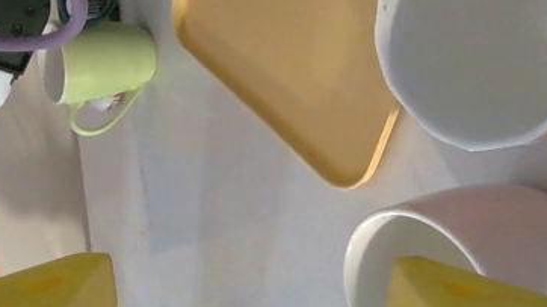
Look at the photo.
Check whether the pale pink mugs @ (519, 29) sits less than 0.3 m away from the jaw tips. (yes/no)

yes

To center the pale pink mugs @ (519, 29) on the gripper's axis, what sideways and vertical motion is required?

0.127 m right / 0.037 m down

